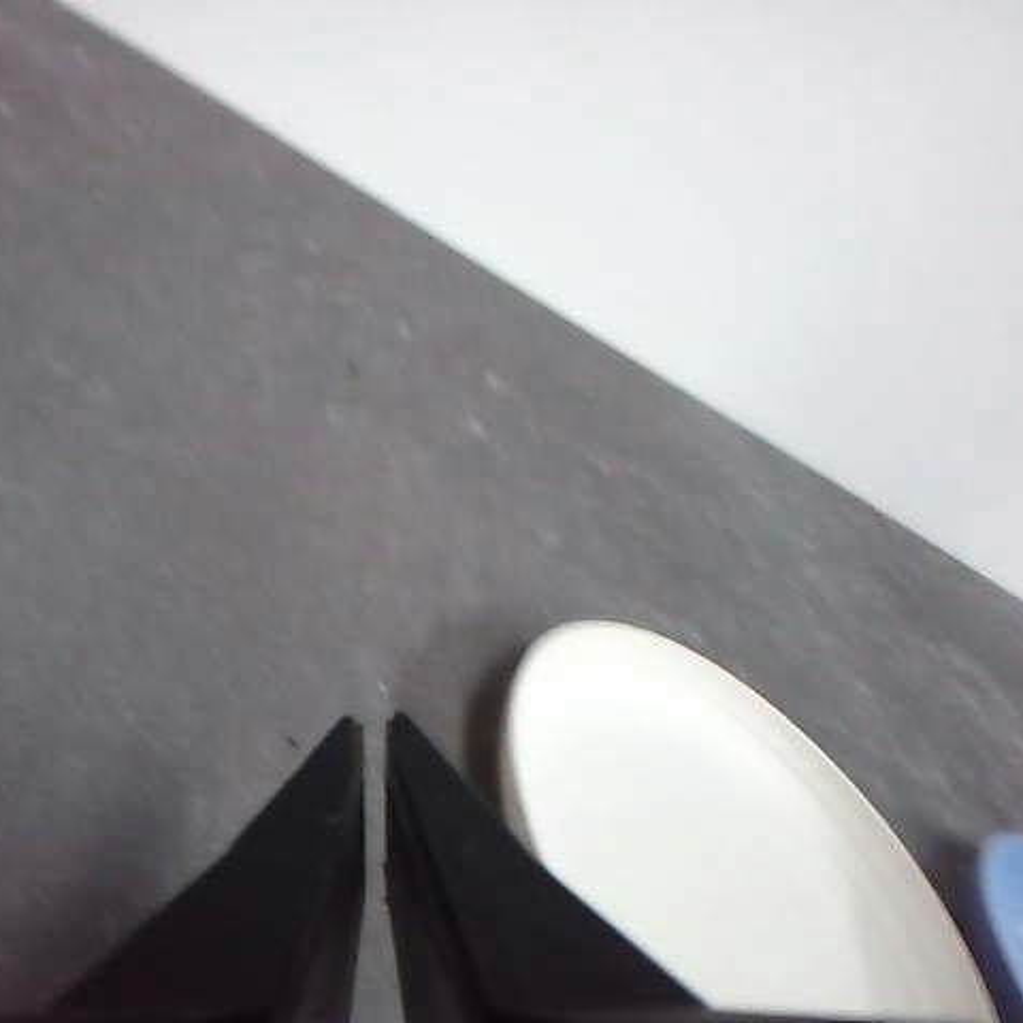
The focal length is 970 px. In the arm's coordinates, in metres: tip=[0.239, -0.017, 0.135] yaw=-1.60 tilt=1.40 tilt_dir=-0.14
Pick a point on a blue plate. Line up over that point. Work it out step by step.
Blue plate: at (1011, 857)
Spot straight below the gripper: below the picture
Offset right in the picture ≈ 0.387 m
Offset up in the picture ≈ 0.198 m
Picture right, in the arm's axes = (cos(yaw), sin(yaw)) = (cos(-1.60), sin(-1.60)) = (-0.029, -1.000)
Picture up, in the arm's axes = (-sin(yaw), cos(yaw)) = (1.000, -0.029)
Move = offset right × picture right + offset up × picture up = 0.387 × (-0.029, -1.000) + 0.198 × (1.000, -0.029) = (0.187, -0.393) m
New position = tip + move = (0.239, -0.017) + (0.187, -0.393) = (0.426, -0.410) m
Length of the move = √(0.187² + (-0.393)²) = 0.435 m
Lined up before the move (within 0.02 m)? 0.435 ≥ 0.02, so no
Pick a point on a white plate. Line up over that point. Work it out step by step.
White plate: at (661, 787)
Spot straight below the gripper: below the picture
Offset right in the picture ≈ 0.184 m
Offset up in the picture ≈ 0.159 m
Picture right, in the arm's axes = (cos(yaw), sin(yaw)) = (cos(-1.60), sin(-1.60)) = (-0.029, -1.000)
Picture up, in the arm's axes = (-sin(yaw), cos(yaw)) = (1.000, -0.029)
Move = offset right × picture right + offset up × picture up = 0.184 × (-0.029, -1.000) + 0.159 × (1.000, -0.029) = (0.154, -0.189) m
New position = tip + move = (0.239, -0.017) + (0.154, -0.189) = (0.393, -0.206) m
Length of the move = √(0.154² + (-0.189)²) = 0.244 m
Lined up before the move (within 0.02 m)? 0.244 ≥ 0.02, so no
